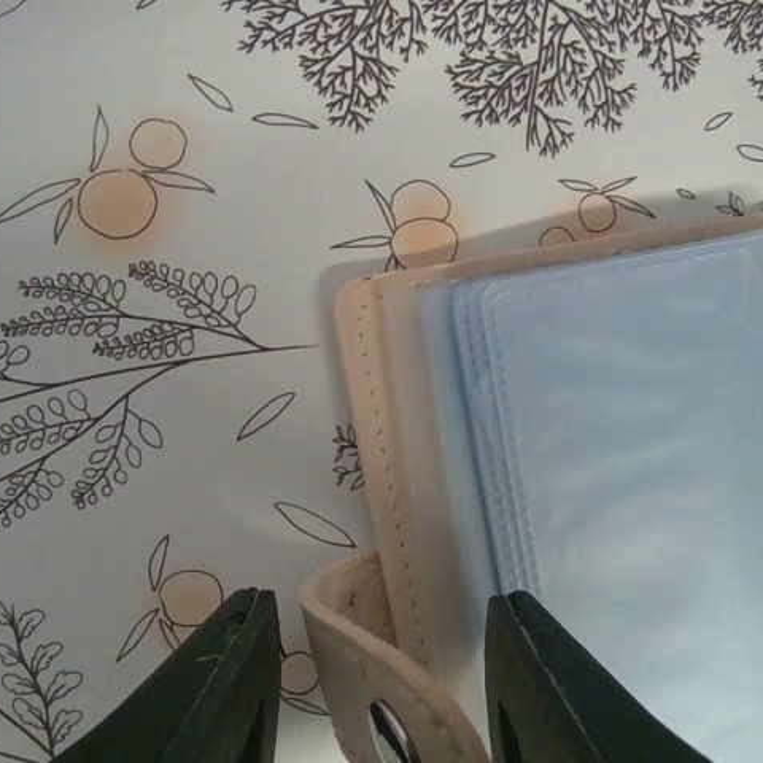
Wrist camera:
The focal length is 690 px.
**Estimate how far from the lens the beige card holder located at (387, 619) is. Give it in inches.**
About 4.2 inches

